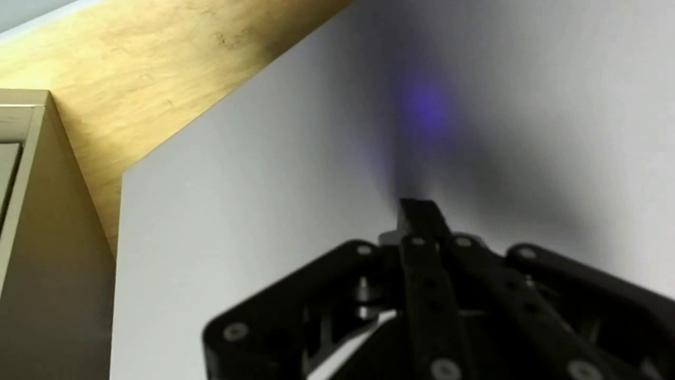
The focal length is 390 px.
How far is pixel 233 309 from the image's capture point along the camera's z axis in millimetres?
94

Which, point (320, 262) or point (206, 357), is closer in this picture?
point (206, 357)

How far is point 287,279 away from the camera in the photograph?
106 millimetres

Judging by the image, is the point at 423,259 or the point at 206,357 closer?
the point at 206,357

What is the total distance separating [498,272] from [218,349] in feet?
0.236

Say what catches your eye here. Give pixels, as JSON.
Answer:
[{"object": "wooden counter", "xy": [174, 64]}]

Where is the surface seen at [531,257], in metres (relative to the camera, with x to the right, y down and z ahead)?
(0.058, 0.020, 0.117)

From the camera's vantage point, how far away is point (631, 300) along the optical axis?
0.321 ft

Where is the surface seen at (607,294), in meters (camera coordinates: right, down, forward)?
(0.069, 0.027, 0.100)

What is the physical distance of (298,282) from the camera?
0.104 meters

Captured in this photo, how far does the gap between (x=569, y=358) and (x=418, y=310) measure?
29 mm

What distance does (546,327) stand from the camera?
0.080m

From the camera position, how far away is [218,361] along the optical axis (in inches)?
3.07

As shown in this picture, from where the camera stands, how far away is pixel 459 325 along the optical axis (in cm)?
8.1

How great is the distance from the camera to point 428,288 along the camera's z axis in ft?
0.311
